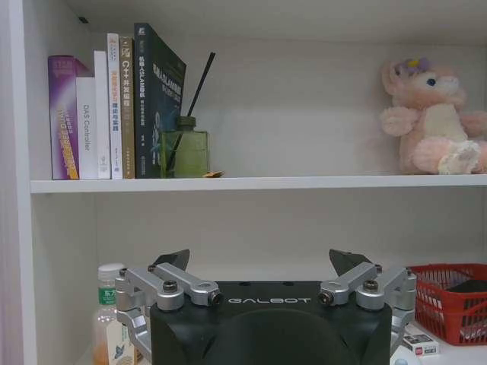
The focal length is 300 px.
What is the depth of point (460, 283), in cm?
74.6
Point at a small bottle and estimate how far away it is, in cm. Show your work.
Position in the image: (185, 144)
Endpoints: (161, 147), (207, 147)
Size in pixels = 207 − 161 = 46 px
Real size ≈ 8.5 cm
Depth = focal length × real size ÷ size in pixels = 300 × 8.5 ÷ 46 = 55.4 cm
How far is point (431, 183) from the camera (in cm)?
49.1
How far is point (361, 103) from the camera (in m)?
0.72
